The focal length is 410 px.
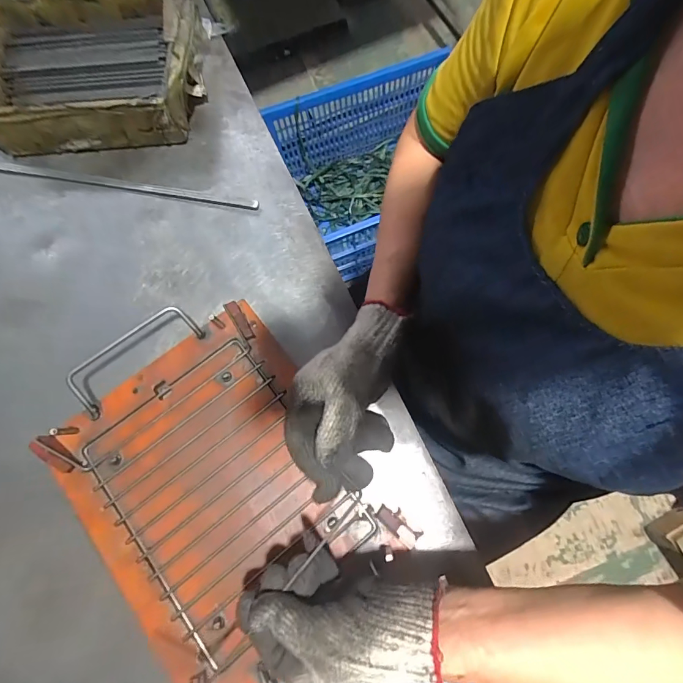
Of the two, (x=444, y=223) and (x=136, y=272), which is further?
(x=136, y=272)

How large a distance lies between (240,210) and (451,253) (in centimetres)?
29.9

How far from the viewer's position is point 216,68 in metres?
0.55

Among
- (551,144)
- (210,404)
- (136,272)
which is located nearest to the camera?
(551,144)

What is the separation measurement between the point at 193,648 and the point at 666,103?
0.52m

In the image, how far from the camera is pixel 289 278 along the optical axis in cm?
47.9

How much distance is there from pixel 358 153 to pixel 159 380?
1.09 m

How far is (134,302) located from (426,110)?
0.37m

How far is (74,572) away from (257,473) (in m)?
0.20

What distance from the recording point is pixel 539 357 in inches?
10.03

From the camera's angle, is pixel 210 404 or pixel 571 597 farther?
pixel 210 404

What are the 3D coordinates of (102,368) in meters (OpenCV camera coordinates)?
(-0.259, 0.028, 0.466)

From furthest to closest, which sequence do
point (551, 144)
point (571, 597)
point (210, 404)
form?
1. point (210, 404)
2. point (571, 597)
3. point (551, 144)

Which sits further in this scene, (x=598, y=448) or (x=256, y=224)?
(x=256, y=224)

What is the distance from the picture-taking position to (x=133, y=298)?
0.48 m

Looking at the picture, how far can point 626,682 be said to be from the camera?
0.25 metres

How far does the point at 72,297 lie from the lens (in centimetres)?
47.7

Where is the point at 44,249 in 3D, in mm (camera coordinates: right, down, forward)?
(-347, -111, 497)

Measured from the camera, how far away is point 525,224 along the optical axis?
239 mm

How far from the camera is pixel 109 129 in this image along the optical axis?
1.584 feet

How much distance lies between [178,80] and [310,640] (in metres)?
0.57

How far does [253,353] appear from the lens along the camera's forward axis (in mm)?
450

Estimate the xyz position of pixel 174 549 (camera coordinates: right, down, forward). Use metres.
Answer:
(-0.157, 0.196, 0.412)
